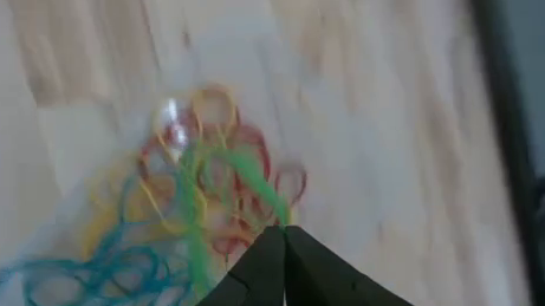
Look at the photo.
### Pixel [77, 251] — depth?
Around 22 cm

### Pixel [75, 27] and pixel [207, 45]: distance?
Around 9 cm

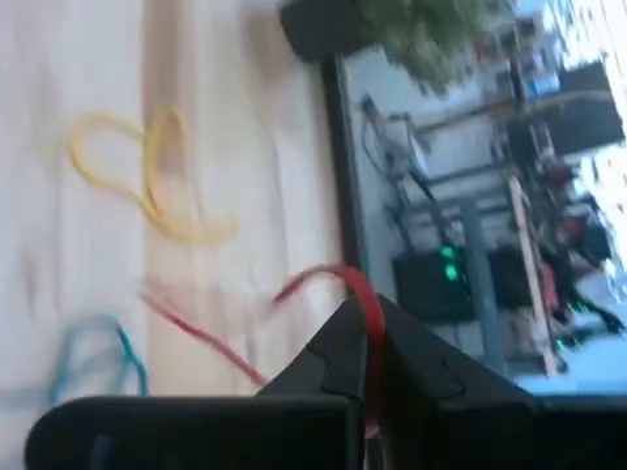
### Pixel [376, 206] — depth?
Around 285 cm

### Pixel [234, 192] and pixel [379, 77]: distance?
Around 332 cm

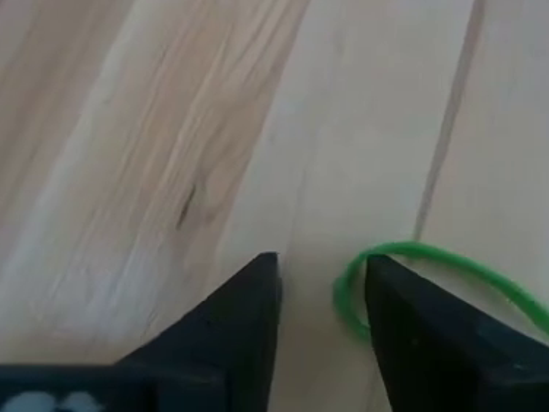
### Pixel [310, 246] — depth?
Around 11 cm

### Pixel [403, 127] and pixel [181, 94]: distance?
Around 6 cm

